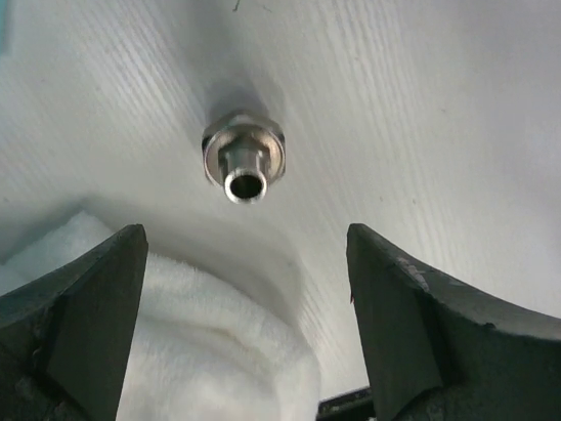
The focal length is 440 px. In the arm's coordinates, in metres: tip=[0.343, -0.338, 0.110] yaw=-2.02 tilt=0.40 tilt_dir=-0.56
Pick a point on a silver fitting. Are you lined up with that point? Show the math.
Silver fitting: at (243, 138)
Spot straight below the gripper: (241, 173)
Gap right in the picture ≈ 0.001 m
Gap up in the picture ≈ 0.008 m
Picture right, in the arm's axes = (cos(yaw), sin(yaw)) = (cos(-2.02), sin(-2.02)) = (-0.434, -0.901)
Picture up, in the arm's axes = (-sin(yaw), cos(yaw)) = (0.901, -0.434)
Move = gap right · picture right + gap up · picture up = 0.001 · (-0.434, -0.901) + 0.008 · (0.901, -0.434) = (0.007, -0.004) m
Target = tip + move = (0.343, -0.338) + (0.007, -0.004) = (0.350, -0.342) m
Distance to move = √(0.007² + (-0.004)²) = 0.008 m
Lined up (within 0.02 m)? 0.008 < 0.02, so yes
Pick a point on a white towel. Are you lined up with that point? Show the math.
White towel: at (221, 365)
Spot straight below the gripper: (241, 173)
Gap right in the picture ≈ -0.012 m
Gap up in the picture ≈ -0.108 m
Picture right, in the arm's axes = (cos(yaw), sin(yaw)) = (cos(-2.02), sin(-2.02)) = (-0.434, -0.901)
Picture up, in the arm's axes = (-sin(yaw), cos(yaw)) = (0.901, -0.434)
Move = gap right · picture right + gap up · picture up = -0.012 · (-0.434, -0.901) + (-0.108) · (0.901, -0.434) = (-0.092, 0.058) m
Target = tip + move = (0.343, -0.338) + (-0.092, 0.058) = (0.251, -0.280) m
Distance to move = √((-0.092)² + 0.058²) = 0.109 m
Lined up (within 0.02 m)? 0.109 ≥ 0.02, so no
